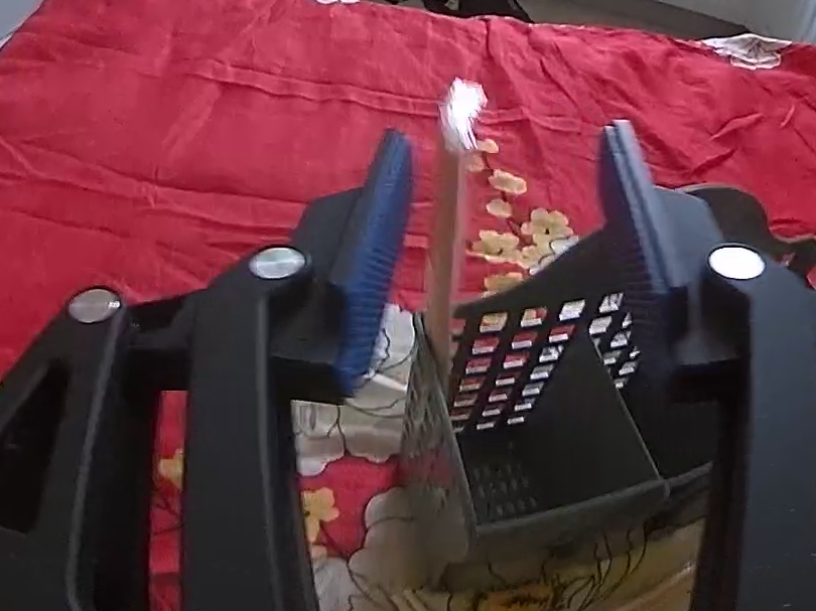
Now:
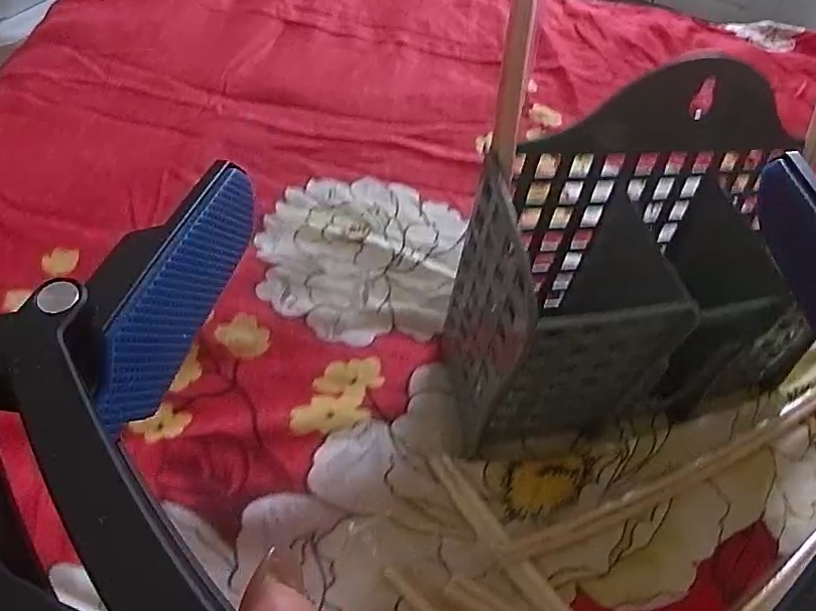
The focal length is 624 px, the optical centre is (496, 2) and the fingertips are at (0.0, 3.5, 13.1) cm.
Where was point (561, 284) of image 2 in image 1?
[518, 417]
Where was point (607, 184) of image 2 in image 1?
[566, 327]
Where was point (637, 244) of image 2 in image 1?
[596, 390]
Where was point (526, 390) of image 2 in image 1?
[484, 541]
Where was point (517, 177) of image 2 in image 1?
[458, 338]
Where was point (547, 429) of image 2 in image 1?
[514, 554]
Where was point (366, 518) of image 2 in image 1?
out of view
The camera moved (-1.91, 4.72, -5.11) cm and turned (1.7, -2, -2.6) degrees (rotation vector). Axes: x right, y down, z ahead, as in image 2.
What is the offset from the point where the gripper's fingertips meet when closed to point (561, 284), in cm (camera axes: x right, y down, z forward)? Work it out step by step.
Same point in image 1: (518, 417)
Lens distortion: too large to triangulate
Depth ≈ 27.3 cm
Right of the camera ≈ 3.1 cm
Down from the camera ≈ 13.4 cm
Offset = (right, down, depth) - fingertips = (3.1, 13.4, 27.3) - (0.0, 3.5, 13.1) = (3.1, 9.9, 14.2) cm
Would closing now pinch that exact spot? no
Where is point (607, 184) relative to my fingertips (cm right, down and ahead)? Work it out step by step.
Same point in image 1: (566, 327)
Lens distortion: too large to triangulate
Depth ≈ 24.7 cm
Right of the camera ≈ 4.6 cm
Down from the camera ≈ 7.6 cm
Offset = (right, down, depth) - fingertips = (4.6, 7.6, 24.7) - (0.0, 3.5, 13.1) = (4.6, 4.1, 11.6) cm
Would closing now pinch that exact spot? no
